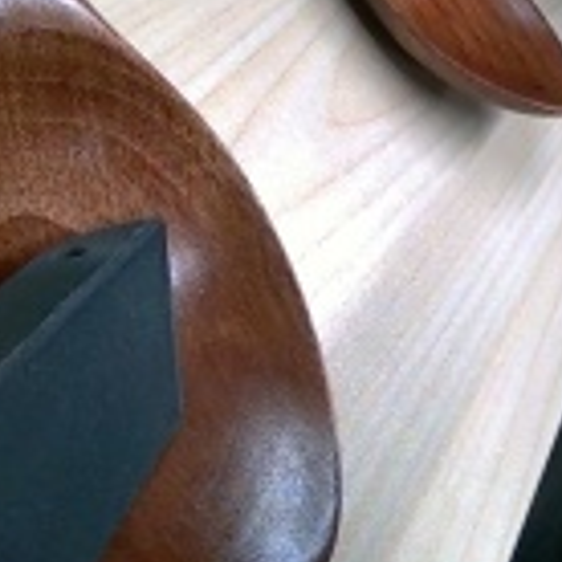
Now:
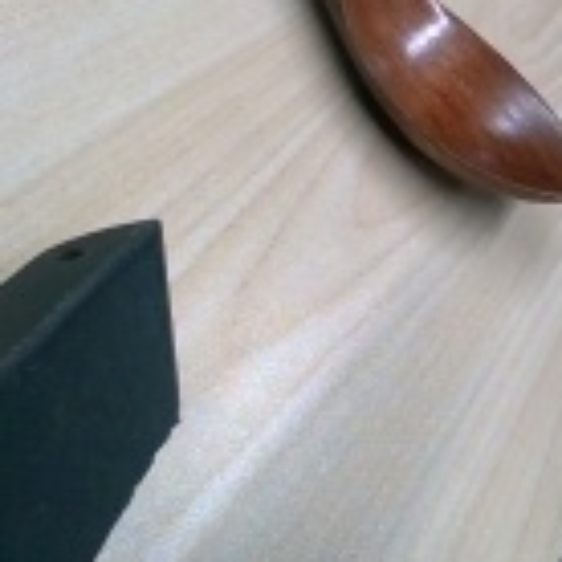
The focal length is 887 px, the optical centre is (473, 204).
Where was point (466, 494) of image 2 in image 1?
[439, 423]
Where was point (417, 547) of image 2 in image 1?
[385, 477]
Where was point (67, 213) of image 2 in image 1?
hidden
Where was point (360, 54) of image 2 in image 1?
out of view
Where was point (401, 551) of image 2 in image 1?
[368, 481]
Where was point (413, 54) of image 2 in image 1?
out of view
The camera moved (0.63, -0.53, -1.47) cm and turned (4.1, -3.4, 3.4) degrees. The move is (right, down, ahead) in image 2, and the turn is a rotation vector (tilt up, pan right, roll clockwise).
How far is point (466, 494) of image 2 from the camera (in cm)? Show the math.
Match in image 1: (439, 423)
Lens distortion: small
Corrected for the turn = (439, 423) rotated by (-4.1, 3.4, -3.4) degrees = (507, 492)
Disparity in x = 507 - 466 = 41 px
Pixels from centre = 507 - 473 = 34 px
Depth = (focal length · move right - pixels from centre · move ahead) / disparity = (887 · 0.63 - 34 · (-1.47)) / 41 = (558.81 - (-49.98)) / 41 = 608.79 / 41 = 14.8 cm
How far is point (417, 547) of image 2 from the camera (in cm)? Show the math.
Match in image 1: (385, 477)
Lens distortion: small
Corrected for the turn = (385, 477) rotated by (-4.1, 3.4, -3.4) degrees = (455, 550)
Disparity in x = 455 - 417 = 38 px
Pixels from centre = 455 - 473 = -18 px
Depth = (focal length · move right - pixels from centre · move ahead) / disparity = (887 · 0.63 - (-18) · (-1.47)) / 38 = (558.81 - 26.46) / 38 = 532.35 / 38 = 14.0 cm
